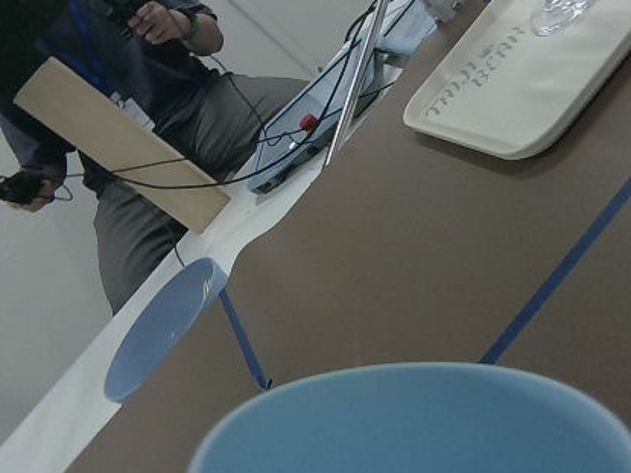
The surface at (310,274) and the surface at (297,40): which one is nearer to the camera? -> The surface at (310,274), I think.
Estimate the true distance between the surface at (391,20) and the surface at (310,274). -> Around 70.4 cm.
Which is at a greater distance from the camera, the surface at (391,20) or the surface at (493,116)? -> I'd go with the surface at (391,20).
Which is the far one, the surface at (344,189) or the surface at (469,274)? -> The surface at (344,189) sits farther back.
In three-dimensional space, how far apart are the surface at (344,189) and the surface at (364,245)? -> Roughly 11.5 cm in a straight line.
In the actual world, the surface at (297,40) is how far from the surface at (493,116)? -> Close to 221.4 cm.
